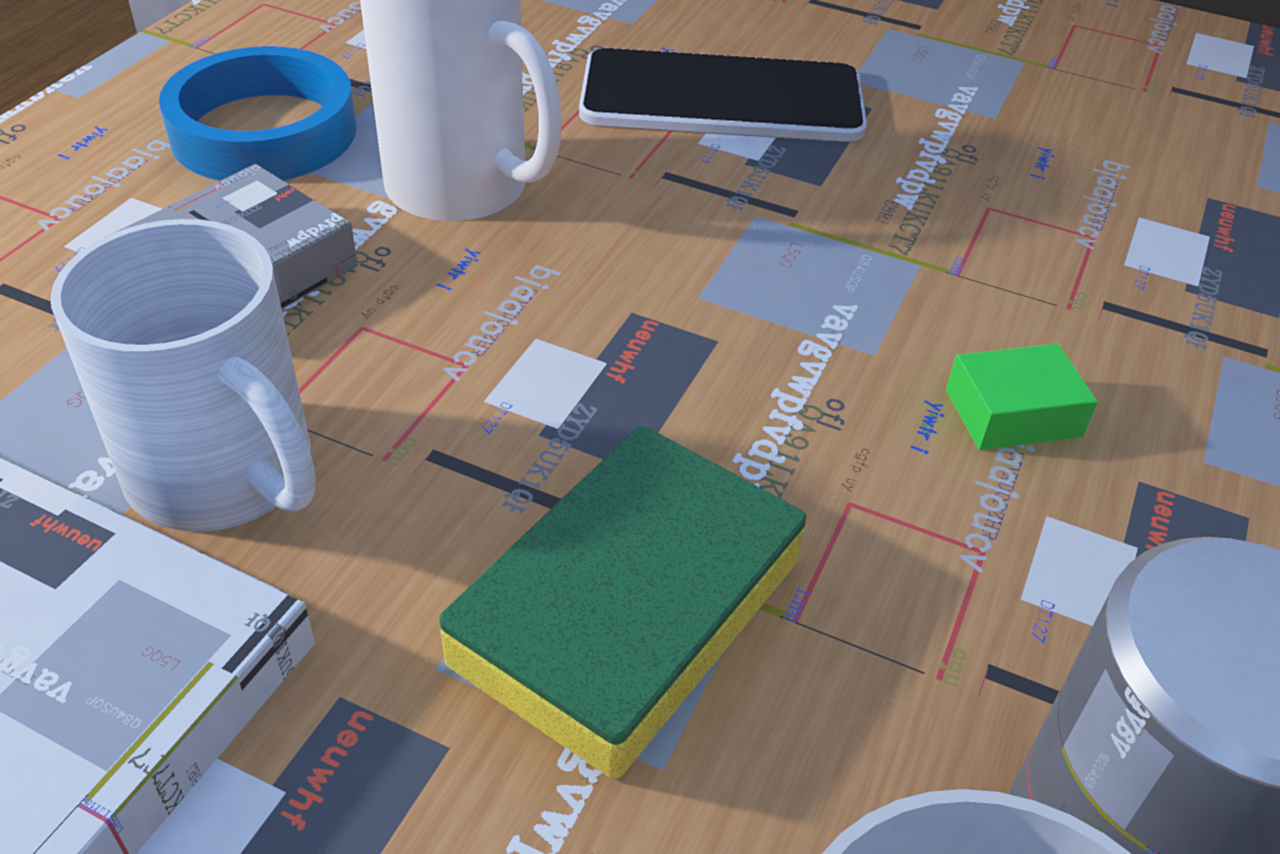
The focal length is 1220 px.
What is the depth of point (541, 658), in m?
0.384
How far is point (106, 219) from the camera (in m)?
0.582
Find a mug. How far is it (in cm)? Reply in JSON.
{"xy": [191, 385], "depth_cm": 40.2}
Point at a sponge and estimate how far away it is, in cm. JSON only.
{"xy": [622, 597], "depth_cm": 40.2}
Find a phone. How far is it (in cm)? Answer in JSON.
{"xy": [723, 95], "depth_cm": 67.0}
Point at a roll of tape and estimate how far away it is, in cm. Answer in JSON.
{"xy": [254, 80], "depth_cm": 65.9}
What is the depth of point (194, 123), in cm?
60.0
